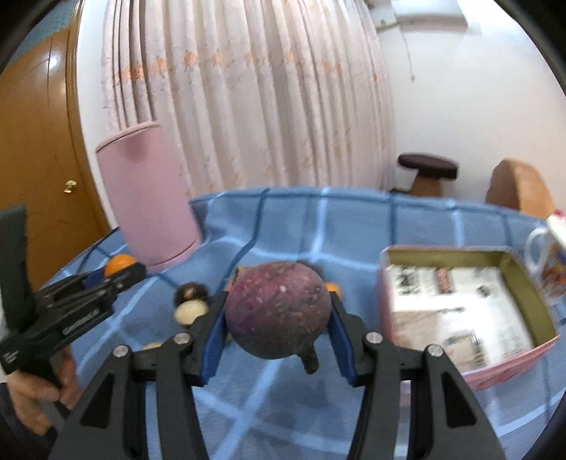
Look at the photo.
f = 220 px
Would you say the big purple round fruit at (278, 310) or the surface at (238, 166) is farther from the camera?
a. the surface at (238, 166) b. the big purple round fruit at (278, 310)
a
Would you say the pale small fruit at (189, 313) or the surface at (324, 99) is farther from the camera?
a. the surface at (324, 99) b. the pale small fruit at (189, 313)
a
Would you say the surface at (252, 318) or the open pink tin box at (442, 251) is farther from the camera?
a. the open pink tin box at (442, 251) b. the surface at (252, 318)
a
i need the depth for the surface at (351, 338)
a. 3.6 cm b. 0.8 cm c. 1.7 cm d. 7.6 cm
d
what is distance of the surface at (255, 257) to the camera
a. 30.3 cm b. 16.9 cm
a
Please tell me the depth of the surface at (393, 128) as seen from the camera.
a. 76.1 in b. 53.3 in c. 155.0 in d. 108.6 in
a
